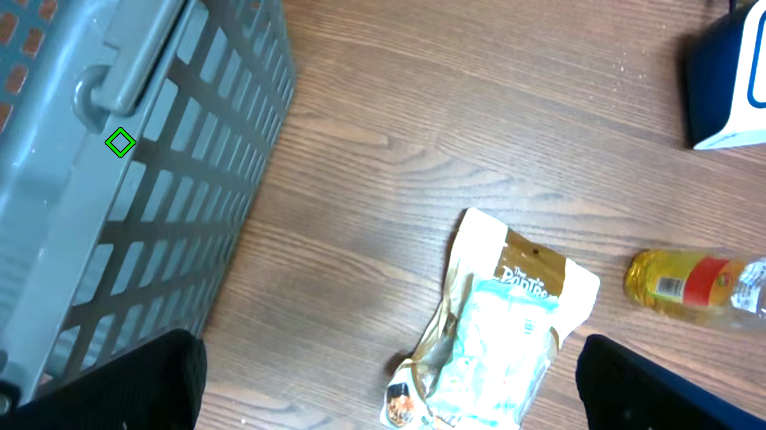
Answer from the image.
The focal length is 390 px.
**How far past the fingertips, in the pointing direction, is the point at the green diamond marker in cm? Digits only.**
6.6

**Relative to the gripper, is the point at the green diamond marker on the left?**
Yep

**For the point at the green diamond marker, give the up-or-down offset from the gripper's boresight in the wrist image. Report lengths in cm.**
3.5 up

